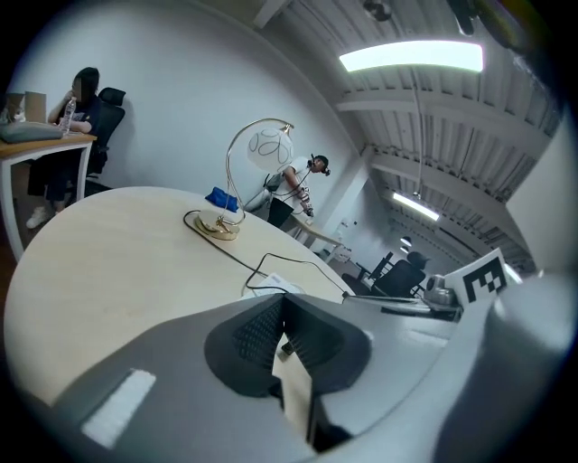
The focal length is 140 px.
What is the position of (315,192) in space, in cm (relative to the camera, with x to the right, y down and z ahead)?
(53.8, -71.1, 249.4)

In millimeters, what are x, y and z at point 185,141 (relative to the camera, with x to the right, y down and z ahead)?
(-1047, -913, 1071)

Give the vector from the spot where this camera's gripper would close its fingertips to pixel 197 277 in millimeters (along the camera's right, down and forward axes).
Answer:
(-172, 33, 107)

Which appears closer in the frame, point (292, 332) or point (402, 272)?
point (292, 332)

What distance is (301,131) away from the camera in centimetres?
169.3

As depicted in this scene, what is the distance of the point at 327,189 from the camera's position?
2635 mm

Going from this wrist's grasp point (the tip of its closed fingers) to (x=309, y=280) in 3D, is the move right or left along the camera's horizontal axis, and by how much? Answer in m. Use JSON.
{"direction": "right", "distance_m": 0.069}

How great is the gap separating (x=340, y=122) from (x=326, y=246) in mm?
2703

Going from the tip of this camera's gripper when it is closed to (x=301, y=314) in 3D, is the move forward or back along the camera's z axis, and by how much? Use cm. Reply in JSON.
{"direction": "back", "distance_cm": 2.8}

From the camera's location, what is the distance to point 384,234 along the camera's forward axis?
433.3 centimetres

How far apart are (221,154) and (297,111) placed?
1.160m

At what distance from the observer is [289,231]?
2.710m

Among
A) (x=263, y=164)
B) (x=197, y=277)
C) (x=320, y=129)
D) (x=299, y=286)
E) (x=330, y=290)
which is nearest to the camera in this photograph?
(x=197, y=277)

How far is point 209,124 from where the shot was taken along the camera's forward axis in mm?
1110

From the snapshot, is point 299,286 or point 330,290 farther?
point 330,290

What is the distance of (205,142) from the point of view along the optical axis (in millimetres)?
1190

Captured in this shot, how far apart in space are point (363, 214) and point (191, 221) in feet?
14.056

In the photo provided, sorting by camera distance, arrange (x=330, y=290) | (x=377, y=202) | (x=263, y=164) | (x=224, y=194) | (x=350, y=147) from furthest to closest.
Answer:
(x=377, y=202)
(x=350, y=147)
(x=224, y=194)
(x=330, y=290)
(x=263, y=164)

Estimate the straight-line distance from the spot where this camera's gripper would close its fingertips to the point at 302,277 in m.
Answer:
0.363

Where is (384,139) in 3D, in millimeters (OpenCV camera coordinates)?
(1897, -1761, 2047)

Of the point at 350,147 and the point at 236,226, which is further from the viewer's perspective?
the point at 350,147

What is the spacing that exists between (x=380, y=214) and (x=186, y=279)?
206.14 inches

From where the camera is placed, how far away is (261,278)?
32.7cm

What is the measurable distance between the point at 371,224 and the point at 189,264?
4.891 meters

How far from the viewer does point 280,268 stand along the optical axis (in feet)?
1.398

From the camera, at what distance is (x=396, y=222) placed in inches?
160.75

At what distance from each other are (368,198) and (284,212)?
3214mm
